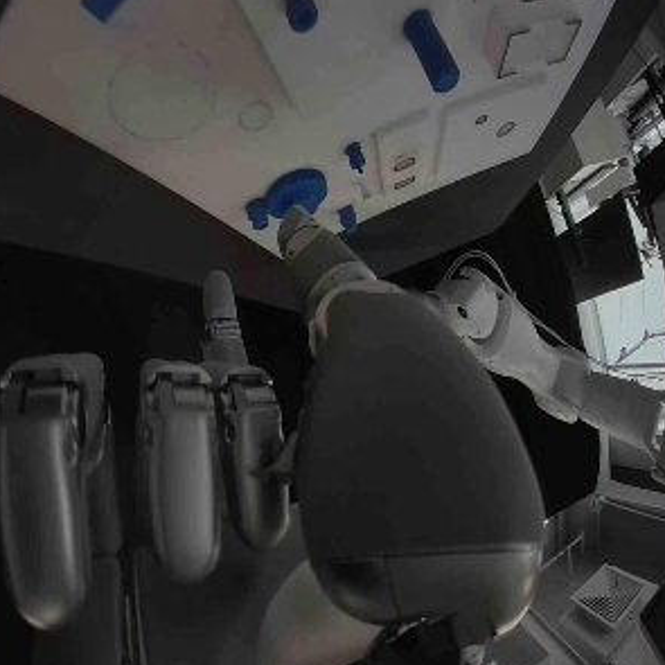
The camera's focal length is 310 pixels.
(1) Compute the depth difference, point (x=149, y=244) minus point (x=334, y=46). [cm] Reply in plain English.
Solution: Depth-wise, point (x=149, y=244) exceeds point (x=334, y=46) by 13.1 centimetres.
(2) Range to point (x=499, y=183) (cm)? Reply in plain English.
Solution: From where the picture was taken, point (x=499, y=183) is about 43.7 centimetres away.
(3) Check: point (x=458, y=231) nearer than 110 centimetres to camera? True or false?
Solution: true
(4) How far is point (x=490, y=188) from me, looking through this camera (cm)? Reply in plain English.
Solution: The z-distance from the camera to point (x=490, y=188) is 44.7 centimetres.
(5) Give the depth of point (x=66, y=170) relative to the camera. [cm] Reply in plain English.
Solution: Along the camera's viewing axis, point (x=66, y=170) is 13.9 centimetres out.
